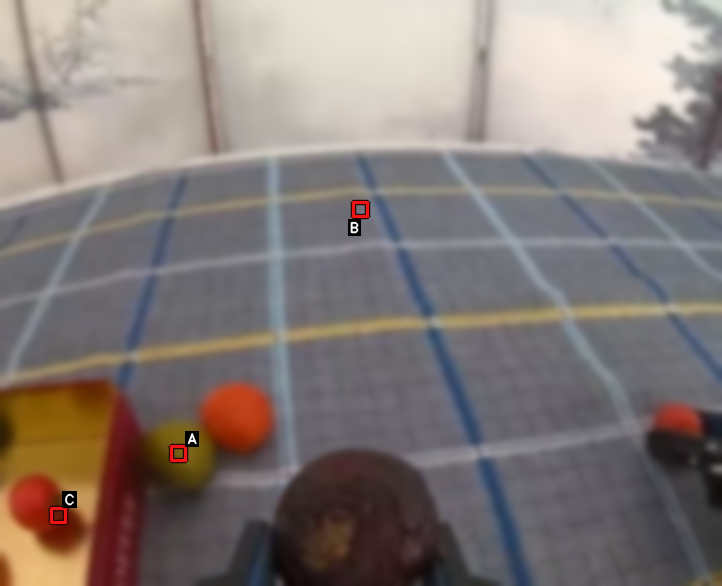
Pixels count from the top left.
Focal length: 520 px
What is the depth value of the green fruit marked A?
0.233 m
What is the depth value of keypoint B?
0.497 m
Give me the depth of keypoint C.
0.216 m
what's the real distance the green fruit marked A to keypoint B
0.320 m
